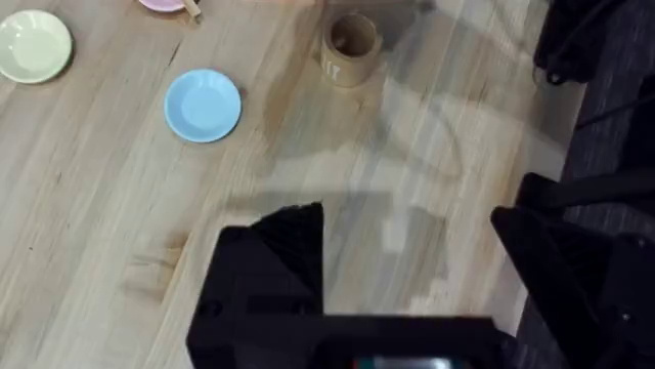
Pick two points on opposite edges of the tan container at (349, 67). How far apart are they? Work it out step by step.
Actual size ≈ 5.6 cm
Edges: (321, 49), (380, 49)
Size in pixels = 380 - 321 = 59 px
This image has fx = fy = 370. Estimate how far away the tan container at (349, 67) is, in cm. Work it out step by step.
Depth = focal length * actual size / size in pixels = 370 * 5.6 / 59 = 35.1 cm
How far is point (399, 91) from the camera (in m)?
0.418
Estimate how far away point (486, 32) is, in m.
0.433
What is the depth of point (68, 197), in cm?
38.2
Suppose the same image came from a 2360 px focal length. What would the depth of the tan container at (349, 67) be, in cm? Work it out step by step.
Depth = focal length * actual size / size in pixels = 2360 * 5.6 / 59 = 224.0 cm
